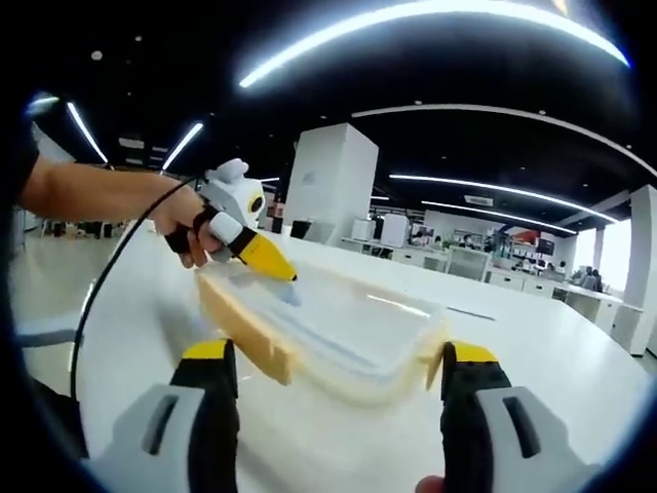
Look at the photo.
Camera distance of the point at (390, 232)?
Approximately 2.60 m.
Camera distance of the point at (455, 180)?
Approximately 4.27 m.
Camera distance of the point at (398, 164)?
Approximately 4.48 m.
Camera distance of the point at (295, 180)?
Approximately 3.55 m.
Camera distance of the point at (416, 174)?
Approximately 4.69 m.
